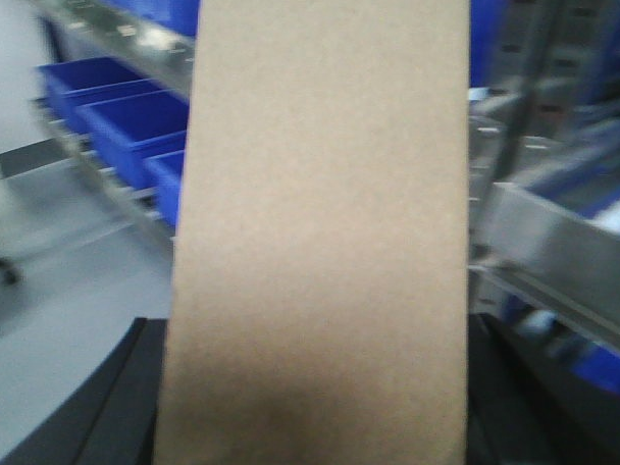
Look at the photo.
The point at 254,166 to the tan cardboard box at 321,228, how far (centimeters)? Number only.
1.6
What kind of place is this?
It looks like a warehouse or other industrial space with a smooth grey floor.
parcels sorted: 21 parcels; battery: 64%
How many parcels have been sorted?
21 parcels have been sorted.
Report the depth value at the tan cardboard box at 321,228. Give it in centimeters. Number only.
8.7
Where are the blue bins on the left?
The blue bins are in a row on a long metal rack or conveyor.
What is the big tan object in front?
It looks like a cardboard box.
closer to camera: the point at 551,124 or the point at 604,330?
point at 604,330
